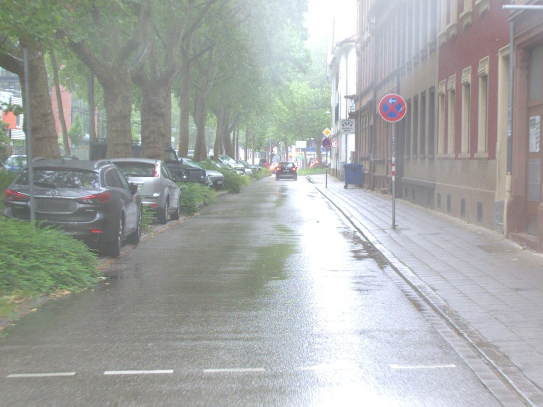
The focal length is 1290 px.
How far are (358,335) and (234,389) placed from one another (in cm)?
285

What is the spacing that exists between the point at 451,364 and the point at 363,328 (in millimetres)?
2346

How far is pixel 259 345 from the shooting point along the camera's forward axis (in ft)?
37.0

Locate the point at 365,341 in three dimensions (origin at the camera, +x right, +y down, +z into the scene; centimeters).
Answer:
(85, 124, 1165)

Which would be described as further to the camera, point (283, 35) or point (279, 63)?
point (279, 63)

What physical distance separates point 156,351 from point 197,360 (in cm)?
64

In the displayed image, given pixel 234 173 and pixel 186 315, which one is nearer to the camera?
pixel 186 315

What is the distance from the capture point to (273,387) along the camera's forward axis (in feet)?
30.3

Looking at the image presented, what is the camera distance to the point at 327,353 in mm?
10878

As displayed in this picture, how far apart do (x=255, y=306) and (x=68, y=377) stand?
15.5 ft

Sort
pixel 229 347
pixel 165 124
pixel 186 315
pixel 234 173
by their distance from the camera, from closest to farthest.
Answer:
pixel 229 347 → pixel 186 315 → pixel 165 124 → pixel 234 173

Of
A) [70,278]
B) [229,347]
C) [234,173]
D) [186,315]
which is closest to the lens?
[229,347]

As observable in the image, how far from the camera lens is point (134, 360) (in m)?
10.6

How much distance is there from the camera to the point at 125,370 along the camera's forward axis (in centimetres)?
994

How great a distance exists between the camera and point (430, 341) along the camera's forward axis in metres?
11.6

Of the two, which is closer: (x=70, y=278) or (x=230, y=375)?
(x=230, y=375)

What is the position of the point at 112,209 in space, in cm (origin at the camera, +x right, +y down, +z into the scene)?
(-239, 9, 1947)

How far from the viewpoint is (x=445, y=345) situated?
11.3m

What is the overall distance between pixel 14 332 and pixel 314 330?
293 cm

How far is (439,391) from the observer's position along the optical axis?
893cm

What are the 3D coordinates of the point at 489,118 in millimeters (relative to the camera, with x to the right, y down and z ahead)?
(4687, -1808, 27642)

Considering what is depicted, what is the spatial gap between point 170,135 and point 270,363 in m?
34.5

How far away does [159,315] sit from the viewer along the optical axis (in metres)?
13.7
